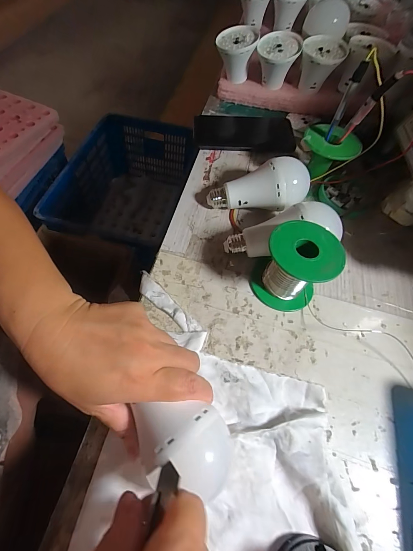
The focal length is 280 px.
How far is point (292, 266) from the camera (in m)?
0.261
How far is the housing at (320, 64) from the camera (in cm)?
45.3
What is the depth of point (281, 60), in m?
0.430
